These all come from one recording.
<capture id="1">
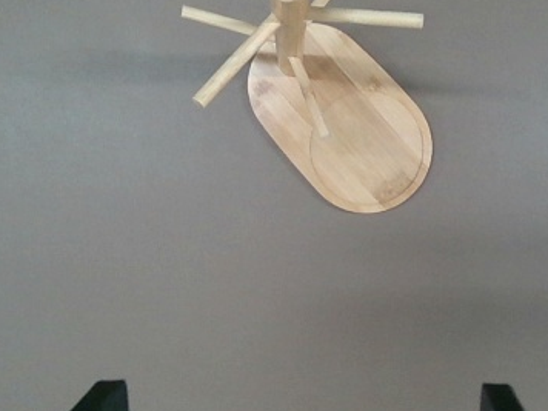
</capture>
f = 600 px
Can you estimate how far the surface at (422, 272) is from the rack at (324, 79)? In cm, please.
23.1 centimeters
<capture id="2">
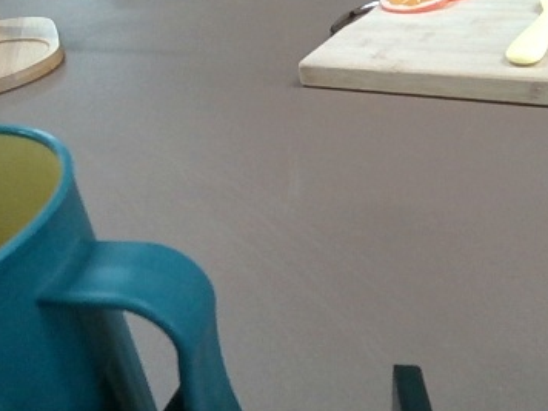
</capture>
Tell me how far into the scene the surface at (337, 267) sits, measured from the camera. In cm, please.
23.8 centimeters
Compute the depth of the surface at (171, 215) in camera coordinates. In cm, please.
29.2 centimeters
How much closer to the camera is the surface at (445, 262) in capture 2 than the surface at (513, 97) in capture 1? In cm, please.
38.6 centimeters
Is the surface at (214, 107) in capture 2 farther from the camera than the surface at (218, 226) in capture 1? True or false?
false
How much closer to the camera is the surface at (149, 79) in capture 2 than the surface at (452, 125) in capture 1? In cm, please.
16.0 centimeters
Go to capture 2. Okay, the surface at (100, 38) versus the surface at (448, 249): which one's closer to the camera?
the surface at (448, 249)
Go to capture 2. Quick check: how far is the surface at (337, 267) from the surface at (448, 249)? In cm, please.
4.5 centimeters
